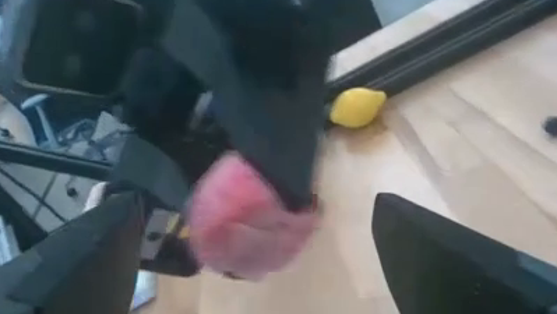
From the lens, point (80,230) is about 8 cm away.
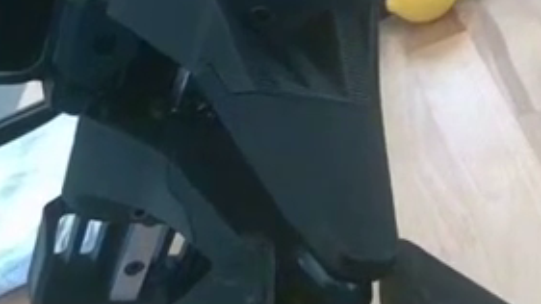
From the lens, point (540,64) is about 40 cm away.
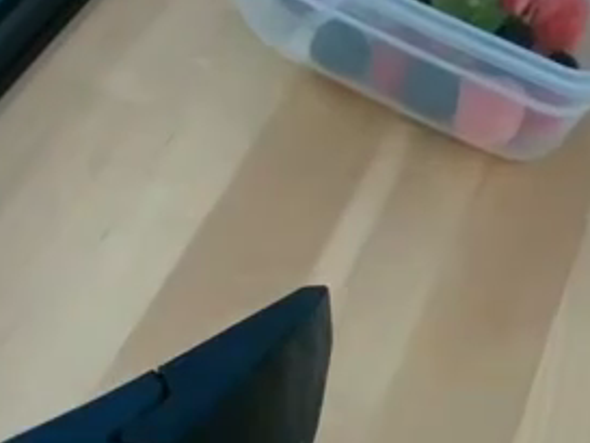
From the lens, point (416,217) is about 29 cm away.
